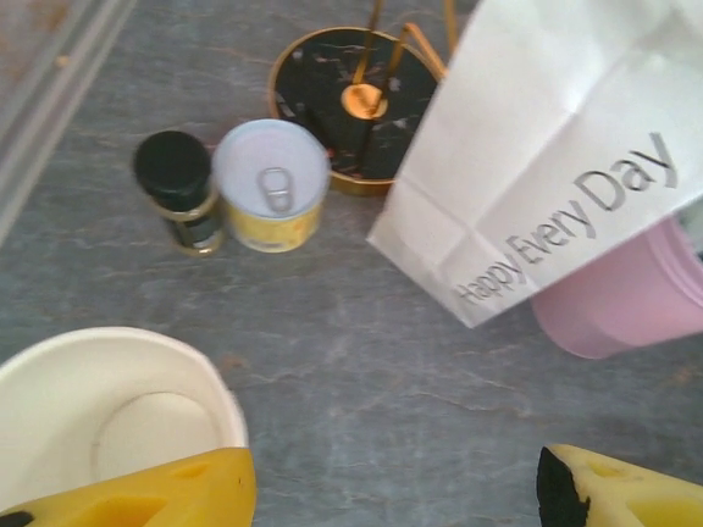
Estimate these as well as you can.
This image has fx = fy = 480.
To keep the lidless cream cup in the shot while discarding one half, right or left, which half goes?
right
Would shifting the gripper to the right, as the camera sees it, shrink its sideways misalignment with the lidless cream cup?
no
